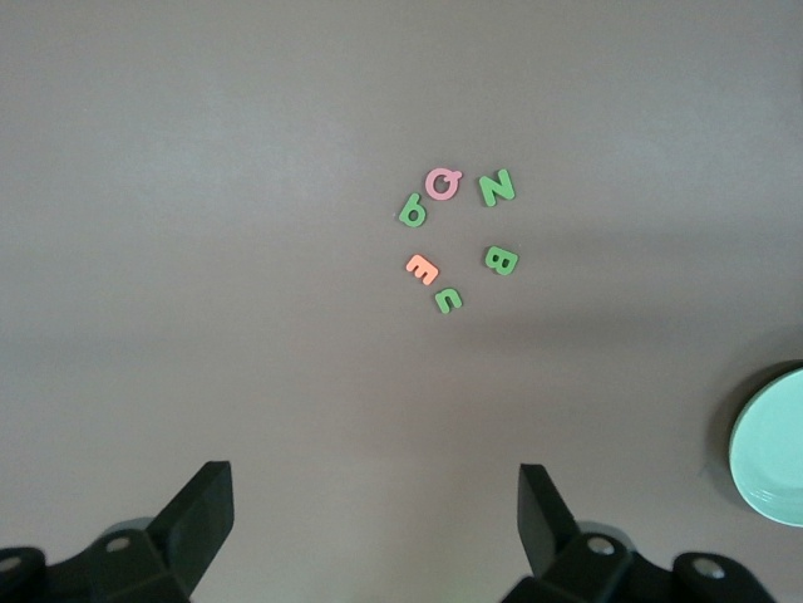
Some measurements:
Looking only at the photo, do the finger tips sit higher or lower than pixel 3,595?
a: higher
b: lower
a
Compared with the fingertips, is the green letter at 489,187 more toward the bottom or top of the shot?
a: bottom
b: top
b
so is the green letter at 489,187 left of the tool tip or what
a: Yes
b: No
b
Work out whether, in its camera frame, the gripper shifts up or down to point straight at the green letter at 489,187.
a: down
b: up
b
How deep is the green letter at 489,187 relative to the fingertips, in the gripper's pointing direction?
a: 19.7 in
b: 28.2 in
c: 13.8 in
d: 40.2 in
c
